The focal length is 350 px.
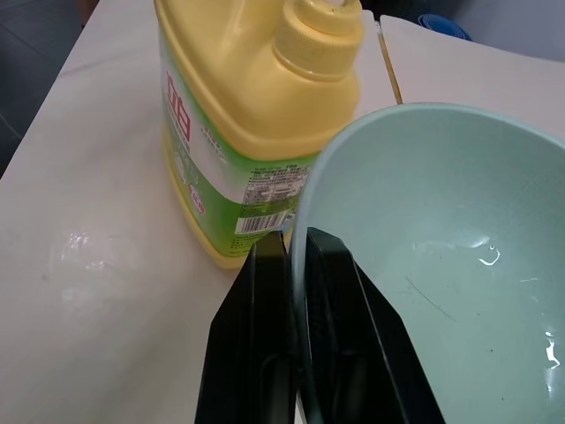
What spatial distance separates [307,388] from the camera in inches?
2.66

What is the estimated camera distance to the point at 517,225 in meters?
0.14

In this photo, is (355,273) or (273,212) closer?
(355,273)

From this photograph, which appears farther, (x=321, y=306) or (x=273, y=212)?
(x=273, y=212)

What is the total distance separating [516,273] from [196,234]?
0.17m

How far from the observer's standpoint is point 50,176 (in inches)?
9.10

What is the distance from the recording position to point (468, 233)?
0.14 m

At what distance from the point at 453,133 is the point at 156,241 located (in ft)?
0.58

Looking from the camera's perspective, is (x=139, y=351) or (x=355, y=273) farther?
(x=139, y=351)

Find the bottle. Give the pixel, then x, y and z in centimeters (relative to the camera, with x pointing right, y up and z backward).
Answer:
(238,106), at (-1.3, 3.5, -11.7)

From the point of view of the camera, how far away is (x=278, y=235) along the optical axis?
8.2 cm

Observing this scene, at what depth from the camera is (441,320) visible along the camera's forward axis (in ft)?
0.43

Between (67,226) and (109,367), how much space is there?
0.09m

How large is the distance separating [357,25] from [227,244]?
125 mm

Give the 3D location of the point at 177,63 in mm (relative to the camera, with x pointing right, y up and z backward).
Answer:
(-40, 59, -138)

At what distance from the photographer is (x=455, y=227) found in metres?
0.14

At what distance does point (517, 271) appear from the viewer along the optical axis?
13.9cm

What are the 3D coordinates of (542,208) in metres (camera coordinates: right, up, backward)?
(0.102, 0.001, -0.133)
